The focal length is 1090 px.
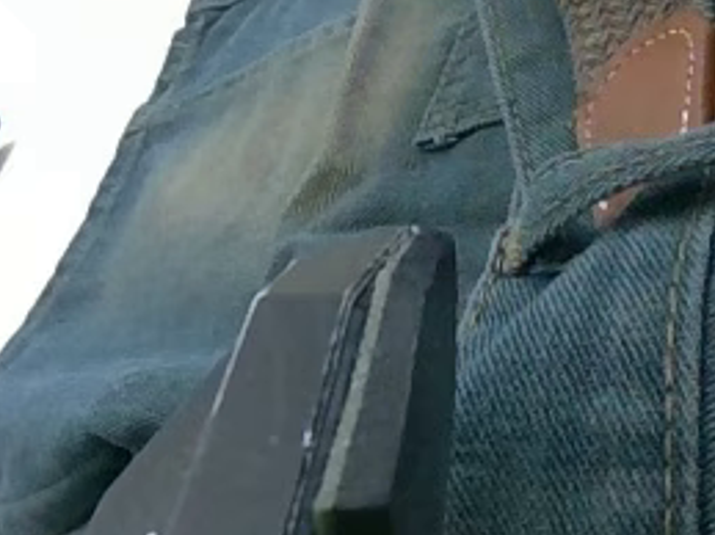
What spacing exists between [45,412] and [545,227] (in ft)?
0.782

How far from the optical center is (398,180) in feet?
0.883

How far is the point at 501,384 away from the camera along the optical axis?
125 millimetres

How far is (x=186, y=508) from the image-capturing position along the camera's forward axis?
6.3 centimetres

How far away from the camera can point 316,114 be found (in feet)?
1.161

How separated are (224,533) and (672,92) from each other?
123mm

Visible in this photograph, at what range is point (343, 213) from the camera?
0.283 metres

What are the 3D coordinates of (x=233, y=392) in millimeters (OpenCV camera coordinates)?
(-7, 8, 69)

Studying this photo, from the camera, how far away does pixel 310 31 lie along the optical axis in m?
0.401

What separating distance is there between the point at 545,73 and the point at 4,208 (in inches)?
17.41

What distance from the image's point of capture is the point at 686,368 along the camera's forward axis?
12.3cm

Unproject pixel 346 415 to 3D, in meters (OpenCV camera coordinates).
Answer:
(-0.001, 0.009, 0.067)

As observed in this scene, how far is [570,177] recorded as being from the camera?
15.3cm

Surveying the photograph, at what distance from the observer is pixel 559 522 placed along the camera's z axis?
11.3 centimetres

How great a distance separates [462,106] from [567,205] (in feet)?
0.397

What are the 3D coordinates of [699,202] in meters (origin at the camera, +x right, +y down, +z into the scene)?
(0.044, -0.008, 0.134)
